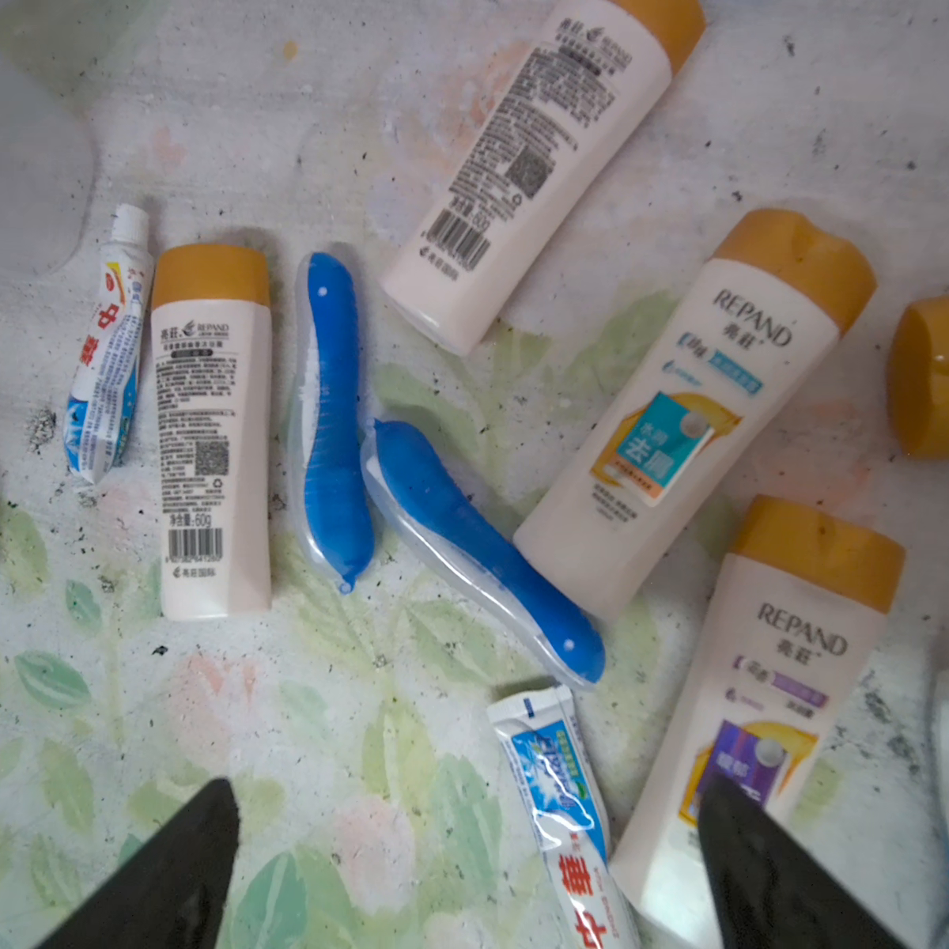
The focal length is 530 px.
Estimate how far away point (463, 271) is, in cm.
15.8
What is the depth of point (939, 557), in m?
0.163
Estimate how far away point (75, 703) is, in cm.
21.3
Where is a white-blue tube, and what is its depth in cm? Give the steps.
Location: (565, 814)
Edge pixels: (535, 833), (606, 812)
Span in pixels = √((606 − 535)² + (833 − 812)²) = 74 px
Actual span ≈ 2.4 cm
Distance = focal length × actual span / span in pixels = 530 × 2.4 / 74 = 17.2 cm
